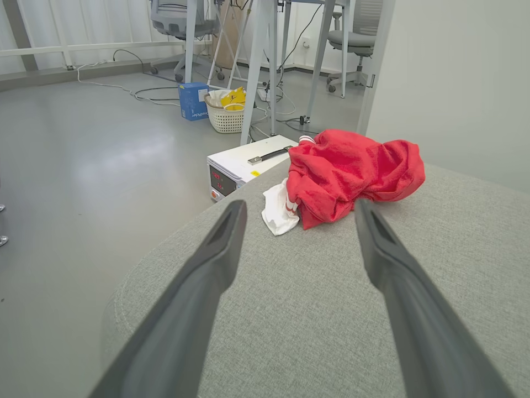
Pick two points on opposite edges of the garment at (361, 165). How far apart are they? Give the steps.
Real span ≈ 16.2 cm
Edge pixels: (287, 189), (418, 147)
Span in pixels = √((418 - 287)² + (189 - 147)²) = 138 px
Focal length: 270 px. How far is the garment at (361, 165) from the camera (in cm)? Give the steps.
Distance = focal length · real span / span in pixels = 270 · 16.2 / 138 = 31.7 cm
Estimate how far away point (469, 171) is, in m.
0.68
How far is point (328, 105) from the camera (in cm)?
214.0
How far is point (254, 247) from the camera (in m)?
0.29
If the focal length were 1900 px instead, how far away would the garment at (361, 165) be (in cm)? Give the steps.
Distance = focal length · real span / span in pixels = 1900 · 16.2 / 138 = 223.0 cm
